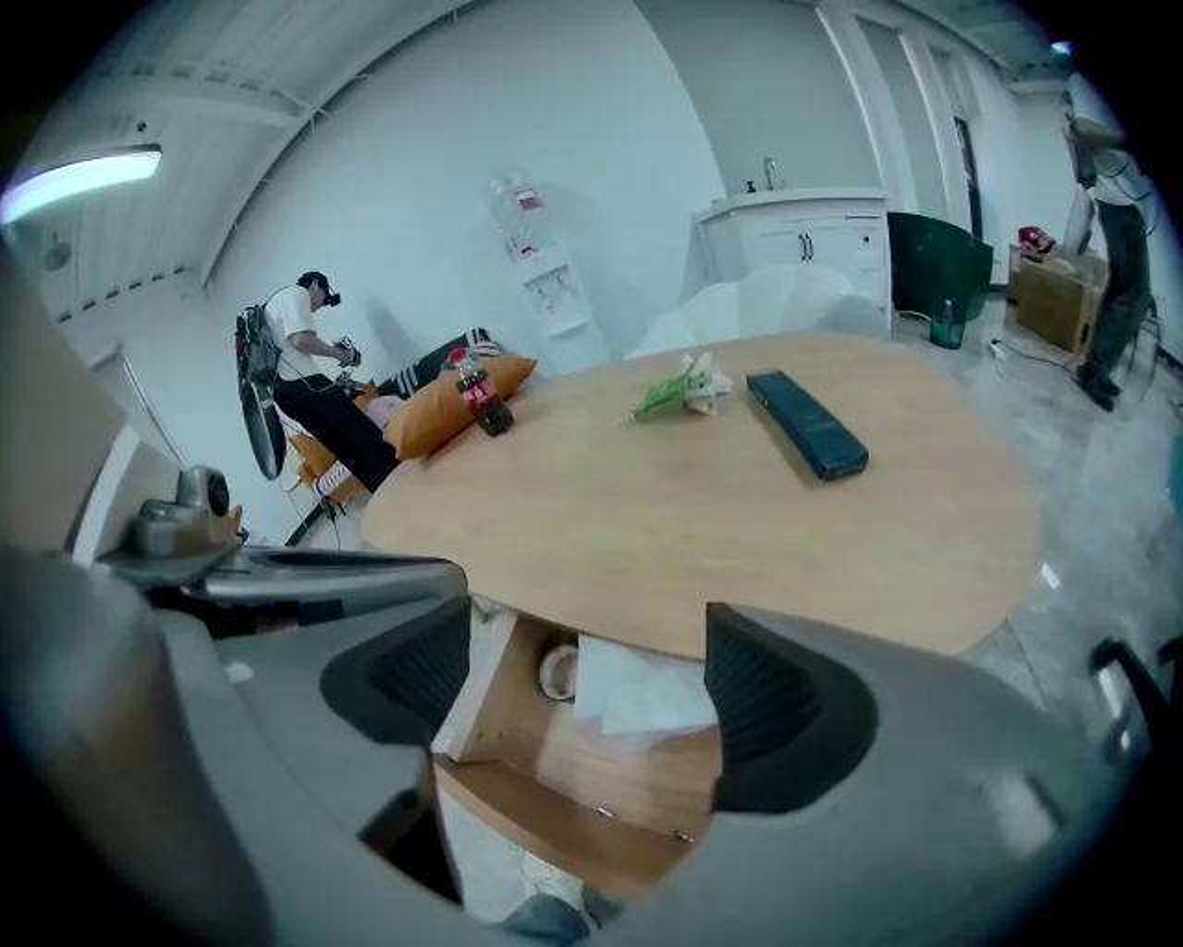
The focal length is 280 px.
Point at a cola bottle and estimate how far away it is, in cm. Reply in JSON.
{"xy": [474, 383], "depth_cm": 42.2}
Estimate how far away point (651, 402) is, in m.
0.320
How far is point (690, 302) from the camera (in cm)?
102.9
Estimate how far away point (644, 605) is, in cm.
16.7
